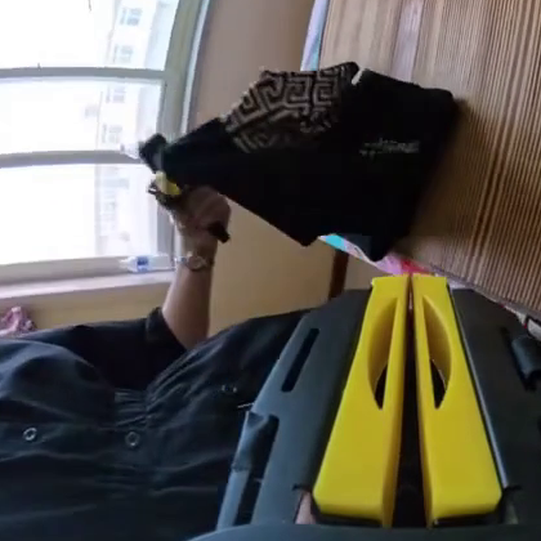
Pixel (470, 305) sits 8.9 centimetres from the camera.
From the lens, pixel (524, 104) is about 37.5 centimetres away.
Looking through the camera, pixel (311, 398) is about 7.7 centimetres away.
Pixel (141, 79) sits 133.2 centimetres from the camera.
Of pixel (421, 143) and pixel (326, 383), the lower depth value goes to pixel (326, 383).
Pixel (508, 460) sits 5.1 centimetres from the camera.
